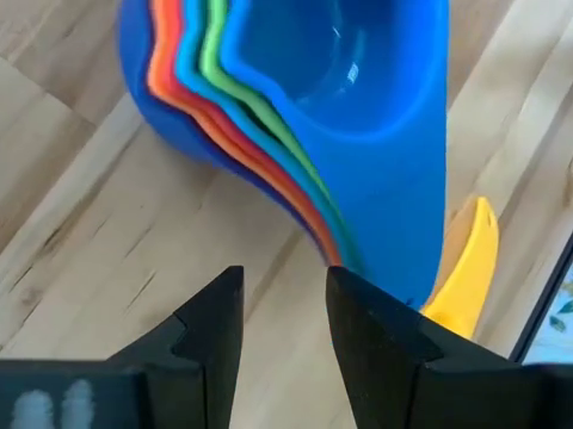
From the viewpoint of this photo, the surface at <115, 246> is 133 mm away.
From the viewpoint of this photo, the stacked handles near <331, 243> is 106 mm away.
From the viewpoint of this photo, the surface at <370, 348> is 78 mm away.
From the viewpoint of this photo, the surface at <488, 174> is 255 mm away.
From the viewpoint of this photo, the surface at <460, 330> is 222 mm away.
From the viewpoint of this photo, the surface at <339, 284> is 96 mm away.
